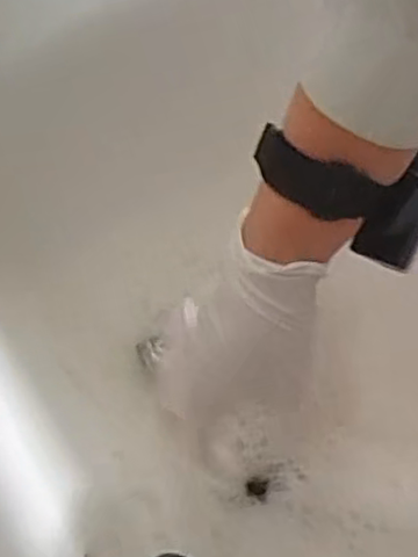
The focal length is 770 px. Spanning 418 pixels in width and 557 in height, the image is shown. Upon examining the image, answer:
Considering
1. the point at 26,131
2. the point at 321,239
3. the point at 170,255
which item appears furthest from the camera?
the point at 170,255

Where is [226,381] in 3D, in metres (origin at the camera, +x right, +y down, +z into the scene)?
(0.010, 0.054, 0.418)

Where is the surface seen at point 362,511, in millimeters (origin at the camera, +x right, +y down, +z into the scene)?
(105, 157, 538)

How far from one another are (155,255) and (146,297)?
0.101ft

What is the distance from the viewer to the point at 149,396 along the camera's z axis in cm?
56.3

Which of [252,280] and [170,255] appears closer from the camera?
[252,280]

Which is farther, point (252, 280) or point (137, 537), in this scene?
point (137, 537)

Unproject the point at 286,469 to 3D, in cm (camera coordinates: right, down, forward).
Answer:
(5.4, 13.2, 54.9)

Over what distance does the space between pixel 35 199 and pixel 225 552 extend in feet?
0.891

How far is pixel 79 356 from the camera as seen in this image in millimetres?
556

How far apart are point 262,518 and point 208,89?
29.7 centimetres

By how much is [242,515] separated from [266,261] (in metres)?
0.244

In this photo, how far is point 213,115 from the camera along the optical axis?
1.754 feet

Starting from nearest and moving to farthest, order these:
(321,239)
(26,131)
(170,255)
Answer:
1. (321,239)
2. (26,131)
3. (170,255)

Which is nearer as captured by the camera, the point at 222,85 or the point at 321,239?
the point at 321,239

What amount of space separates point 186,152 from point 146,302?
0.113m

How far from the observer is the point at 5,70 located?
0.487m

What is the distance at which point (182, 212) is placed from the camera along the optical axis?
22.03 inches

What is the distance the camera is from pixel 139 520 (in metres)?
0.538

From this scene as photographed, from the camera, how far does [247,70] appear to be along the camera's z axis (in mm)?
521

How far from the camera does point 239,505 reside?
0.546 meters

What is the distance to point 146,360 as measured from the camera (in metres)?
0.557

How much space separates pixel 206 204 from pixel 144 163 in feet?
0.179
